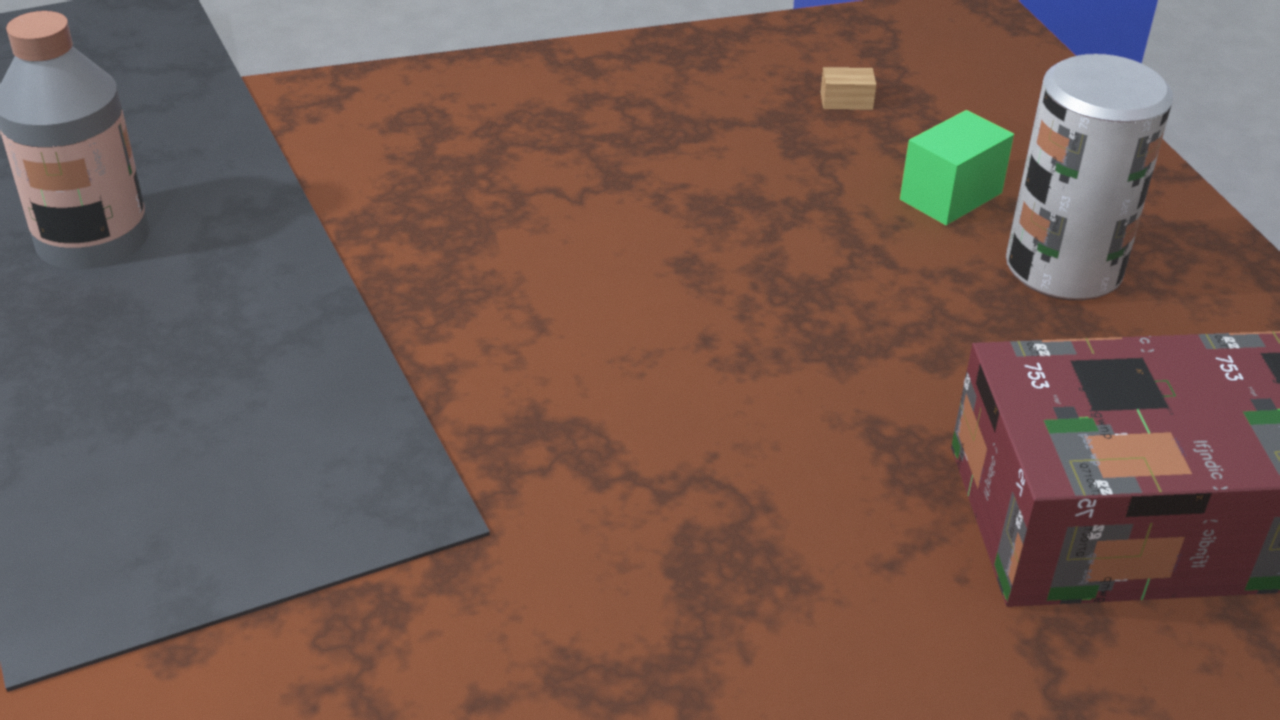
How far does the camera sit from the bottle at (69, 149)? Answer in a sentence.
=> It's 79.6 centimetres away.
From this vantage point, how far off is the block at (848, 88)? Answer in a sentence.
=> I'd estimate 98.8 centimetres.
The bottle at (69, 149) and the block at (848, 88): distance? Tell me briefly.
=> Around 48.2 centimetres, point to point.
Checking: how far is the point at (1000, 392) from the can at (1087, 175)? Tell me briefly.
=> 17.2 centimetres
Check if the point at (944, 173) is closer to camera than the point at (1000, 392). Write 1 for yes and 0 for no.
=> 0
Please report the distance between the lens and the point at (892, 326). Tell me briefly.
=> 82.2 centimetres from the camera.
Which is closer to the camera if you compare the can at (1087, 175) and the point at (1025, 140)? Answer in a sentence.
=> The can at (1087, 175) is nearer the lens.
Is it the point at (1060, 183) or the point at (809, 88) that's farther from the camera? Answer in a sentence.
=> The point at (809, 88) is further away.
